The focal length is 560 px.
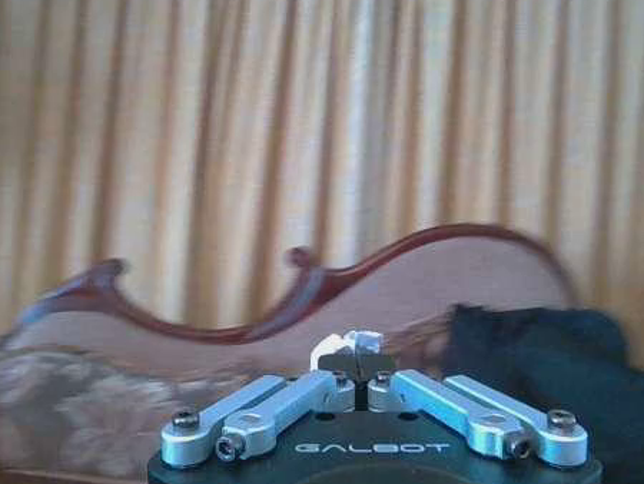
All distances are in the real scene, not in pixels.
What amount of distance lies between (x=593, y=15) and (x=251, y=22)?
4.262 ft

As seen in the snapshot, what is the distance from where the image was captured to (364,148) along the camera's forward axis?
2093 millimetres

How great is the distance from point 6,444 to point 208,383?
0.490m

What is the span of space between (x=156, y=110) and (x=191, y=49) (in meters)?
0.275

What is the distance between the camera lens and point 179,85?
2182 mm

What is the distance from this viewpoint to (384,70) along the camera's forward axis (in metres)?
2.122

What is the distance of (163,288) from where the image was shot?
7.141 feet

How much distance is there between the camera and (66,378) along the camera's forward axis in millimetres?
1389

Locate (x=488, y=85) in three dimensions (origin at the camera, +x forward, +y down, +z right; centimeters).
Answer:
(211.6, -59.8, 63.5)

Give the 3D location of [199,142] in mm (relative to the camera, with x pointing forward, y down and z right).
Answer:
(2159, -384, -470)

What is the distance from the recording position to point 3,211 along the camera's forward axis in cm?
224.7

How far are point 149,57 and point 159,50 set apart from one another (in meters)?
0.049

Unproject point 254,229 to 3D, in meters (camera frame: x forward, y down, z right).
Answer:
(2.163, -0.047, -0.260)

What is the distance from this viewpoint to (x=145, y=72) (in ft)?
7.236

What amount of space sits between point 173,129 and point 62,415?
1201mm

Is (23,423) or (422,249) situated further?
(422,249)

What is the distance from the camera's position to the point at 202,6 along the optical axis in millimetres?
2163

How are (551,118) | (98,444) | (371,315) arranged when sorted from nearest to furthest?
1. (98,444)
2. (371,315)
3. (551,118)

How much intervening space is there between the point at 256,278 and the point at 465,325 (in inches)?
47.27

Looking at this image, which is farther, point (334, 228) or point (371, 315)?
point (334, 228)

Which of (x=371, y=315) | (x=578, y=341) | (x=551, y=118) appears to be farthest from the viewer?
(x=551, y=118)

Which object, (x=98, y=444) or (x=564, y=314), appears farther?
(x=98, y=444)

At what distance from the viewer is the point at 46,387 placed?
136.8 centimetres
